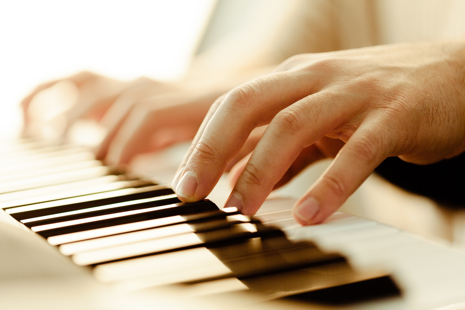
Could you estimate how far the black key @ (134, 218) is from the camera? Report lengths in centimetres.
23.1 centimetres.
